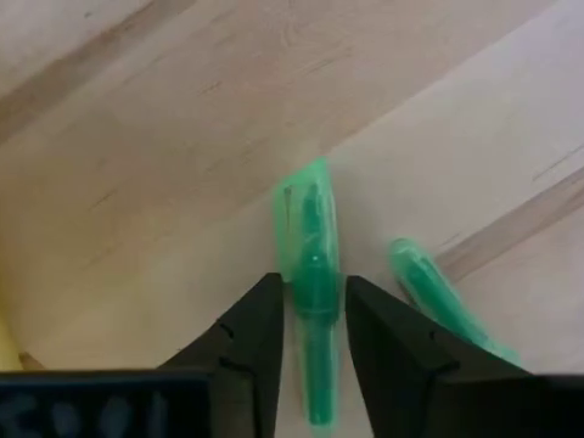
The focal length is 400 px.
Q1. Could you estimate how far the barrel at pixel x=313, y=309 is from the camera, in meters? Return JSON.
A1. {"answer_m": 0.104}

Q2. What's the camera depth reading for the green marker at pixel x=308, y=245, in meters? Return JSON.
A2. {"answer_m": 0.099}

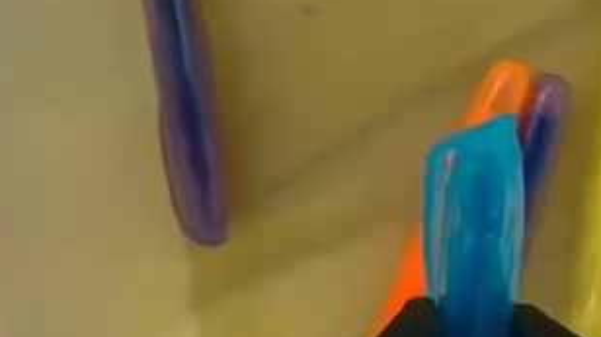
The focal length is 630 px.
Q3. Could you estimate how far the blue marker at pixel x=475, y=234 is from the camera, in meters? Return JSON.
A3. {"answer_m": 0.094}

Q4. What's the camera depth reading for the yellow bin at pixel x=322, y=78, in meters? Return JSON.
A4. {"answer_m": 0.147}

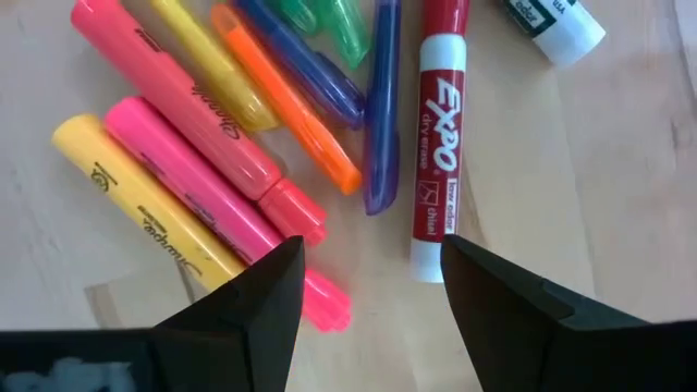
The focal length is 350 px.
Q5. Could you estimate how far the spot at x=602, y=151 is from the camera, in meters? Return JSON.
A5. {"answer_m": 0.146}

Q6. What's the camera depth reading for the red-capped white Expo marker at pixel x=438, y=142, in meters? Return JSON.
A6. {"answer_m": 0.132}

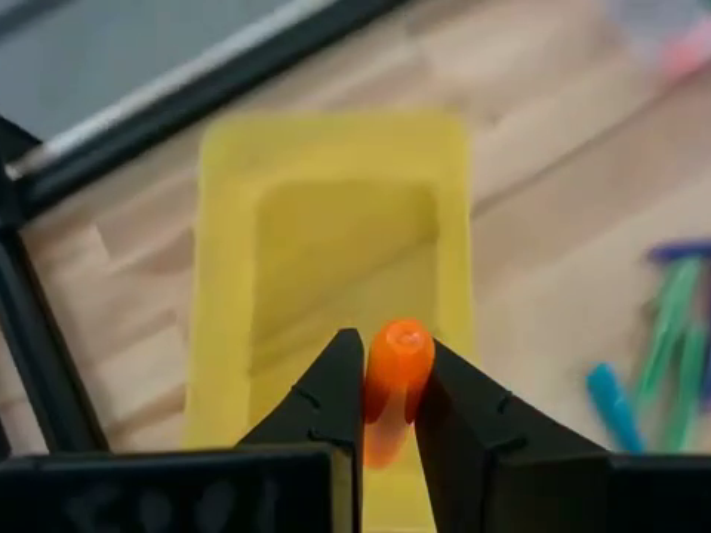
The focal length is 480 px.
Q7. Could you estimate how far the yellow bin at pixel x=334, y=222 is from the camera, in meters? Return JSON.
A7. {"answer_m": 0.284}

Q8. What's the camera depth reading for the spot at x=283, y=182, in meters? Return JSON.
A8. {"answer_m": 0.291}

